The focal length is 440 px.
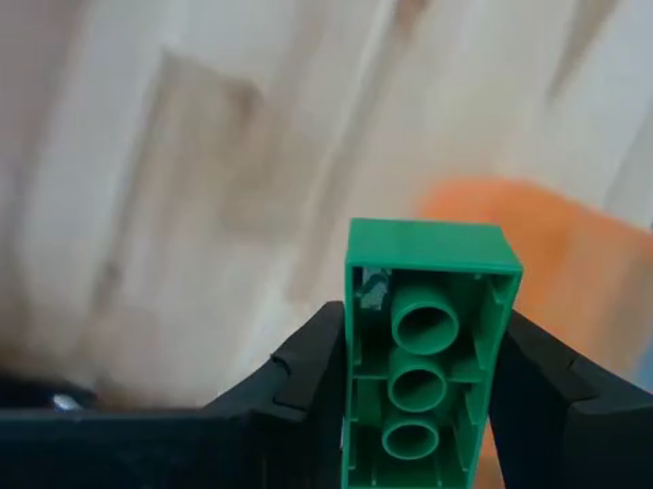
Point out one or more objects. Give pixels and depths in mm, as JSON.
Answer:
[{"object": "green block", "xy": [422, 353], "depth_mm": 84}]

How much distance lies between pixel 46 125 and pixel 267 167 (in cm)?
9.3

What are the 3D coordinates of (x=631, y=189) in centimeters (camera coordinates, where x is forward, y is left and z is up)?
(27.3, -20.4, 3.7)

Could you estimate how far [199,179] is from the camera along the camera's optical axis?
21.8cm

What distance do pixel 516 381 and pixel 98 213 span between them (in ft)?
0.650

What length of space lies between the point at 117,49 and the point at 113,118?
0.029 m

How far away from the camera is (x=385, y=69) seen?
221 mm

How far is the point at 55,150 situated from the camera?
0.665ft

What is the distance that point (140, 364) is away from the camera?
0.773 feet

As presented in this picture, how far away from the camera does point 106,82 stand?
0.199m

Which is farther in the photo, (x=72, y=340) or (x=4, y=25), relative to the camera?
(x=72, y=340)

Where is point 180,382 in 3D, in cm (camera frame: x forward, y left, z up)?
(24.3, 7.7, -7.4)

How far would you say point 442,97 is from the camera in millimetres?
231

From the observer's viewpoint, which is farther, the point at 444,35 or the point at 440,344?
the point at 444,35

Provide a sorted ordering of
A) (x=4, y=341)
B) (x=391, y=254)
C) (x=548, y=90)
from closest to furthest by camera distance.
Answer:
(x=391, y=254), (x=4, y=341), (x=548, y=90)

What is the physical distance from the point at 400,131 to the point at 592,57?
0.126 m

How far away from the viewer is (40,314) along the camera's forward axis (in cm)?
21.9

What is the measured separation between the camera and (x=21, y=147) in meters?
0.200
